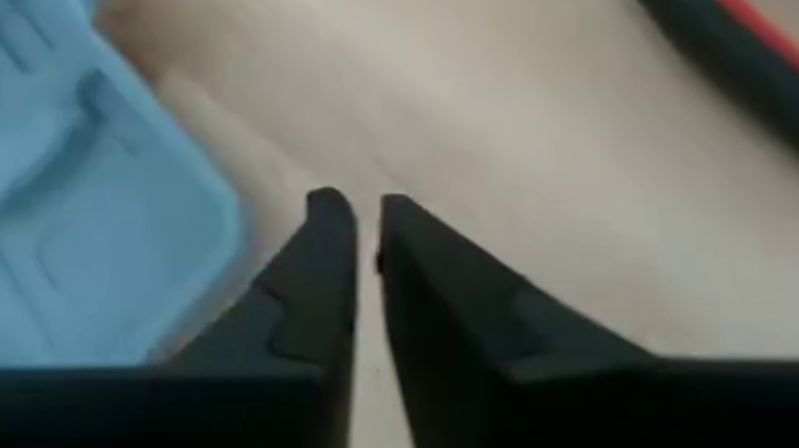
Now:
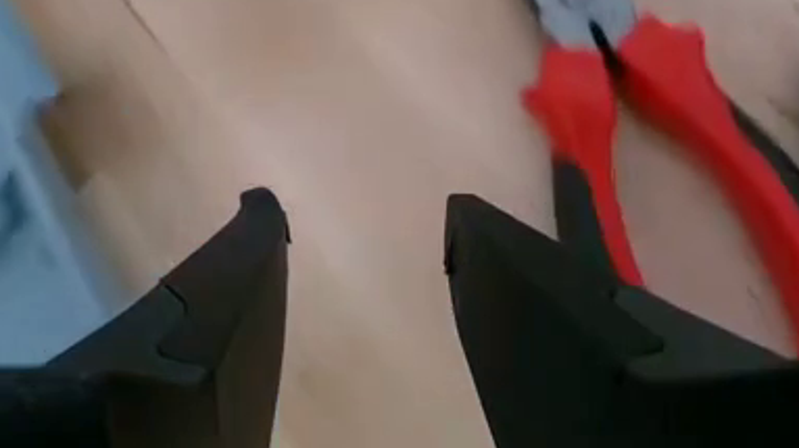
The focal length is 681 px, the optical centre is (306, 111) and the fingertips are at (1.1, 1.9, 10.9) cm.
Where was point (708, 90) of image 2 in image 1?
out of view
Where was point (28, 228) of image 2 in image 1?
[108, 125]
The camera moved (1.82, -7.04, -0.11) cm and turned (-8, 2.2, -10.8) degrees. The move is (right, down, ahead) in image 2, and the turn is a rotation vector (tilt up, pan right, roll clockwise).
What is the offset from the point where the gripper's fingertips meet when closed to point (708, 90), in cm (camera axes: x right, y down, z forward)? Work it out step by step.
Same point in image 1: out of view, so can't triangulate
Depth by eye ≈ 15.4 cm
Right of the camera = (x − centre x) × depth / focal length = (708 − 306) × 15.4 / 681 = 9.1 cm
Down from the camera = (y − centre y) × depth / focal length = (90 − 111) × 15.4 / 681 = -0.5 cm
From the fingertips = (right, down, depth) − fingertips = (9.1, -0.5, 15.4) − (1.1, 1.9, 10.9) = (8.0, -2.4, 4.5) cm
Is that point where the fingertips would close? no
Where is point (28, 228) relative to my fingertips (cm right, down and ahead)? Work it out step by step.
Same point in image 1: (108, 125)
Lens distortion: small
With the camera's turn undone = (108, 125) rotated by (8, -2.2, 10.8) degrees = (87, -11)
Parallax in y = -11 − 228 = -239 px
Pixels from centre = -11 − 111 = -122 px
Depth = (focal length × move down − pixels from centre × move ahead) / parallax = (681 × (-7.04) − (-122) × (-0.11)) / (-239) = (-4794.24 − 13.42) / (-239) = -4807.66 / (-239) = 20.1 cm
Right of the camera = (x − centre x) × depth / focal length = (28 − 306) × 20.1 / 681 = -8.2 cm
Down from the camera = (y − centre y) × depth / focal length = (228 − 111) × 20.1 / 681 = 3.5 cm
From the fingertips = (right, down, depth) − fingertips = (-8.2, 3.5, 20.1) − (1.1, 1.9, 10.9) = (-9.3, 1.6, 9.2) cm
Is that point where the fingertips would close? no
